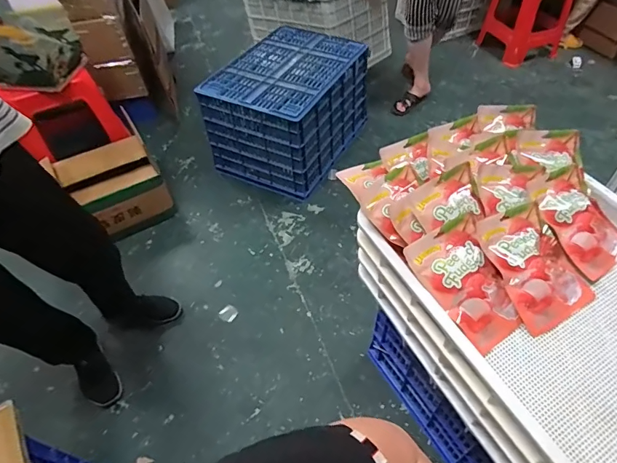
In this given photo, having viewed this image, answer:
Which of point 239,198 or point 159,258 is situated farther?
point 239,198

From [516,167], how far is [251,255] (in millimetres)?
1041

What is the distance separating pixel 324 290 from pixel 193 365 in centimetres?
49.3

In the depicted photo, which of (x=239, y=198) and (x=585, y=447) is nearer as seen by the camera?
(x=585, y=447)

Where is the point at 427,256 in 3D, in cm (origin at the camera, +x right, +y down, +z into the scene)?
(21.0, 4.4, 69.5)

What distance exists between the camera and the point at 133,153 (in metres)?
1.614

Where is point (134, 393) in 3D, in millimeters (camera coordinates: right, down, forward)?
(-516, 484, 1270)

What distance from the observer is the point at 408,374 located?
3.519 ft

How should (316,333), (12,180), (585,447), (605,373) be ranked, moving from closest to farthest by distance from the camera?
(585,447)
(605,373)
(12,180)
(316,333)

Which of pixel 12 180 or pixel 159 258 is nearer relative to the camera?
pixel 12 180

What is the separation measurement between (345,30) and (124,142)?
114.9 centimetres

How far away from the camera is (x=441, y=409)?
96.2cm

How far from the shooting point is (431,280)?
0.681m

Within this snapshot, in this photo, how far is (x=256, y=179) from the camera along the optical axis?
178.5 centimetres

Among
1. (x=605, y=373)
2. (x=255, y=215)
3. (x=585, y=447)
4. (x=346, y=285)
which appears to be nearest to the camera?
(x=585, y=447)

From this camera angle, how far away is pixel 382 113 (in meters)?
2.213

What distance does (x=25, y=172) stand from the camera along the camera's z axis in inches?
30.53

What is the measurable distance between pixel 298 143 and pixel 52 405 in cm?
111.8

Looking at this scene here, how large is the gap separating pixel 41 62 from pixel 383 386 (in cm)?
150.3

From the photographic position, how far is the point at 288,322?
1.391 m

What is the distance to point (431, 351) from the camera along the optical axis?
73.0 cm

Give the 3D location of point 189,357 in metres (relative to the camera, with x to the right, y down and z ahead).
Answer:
(-0.372, 0.400, 1.327)

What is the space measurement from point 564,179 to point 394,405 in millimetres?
797
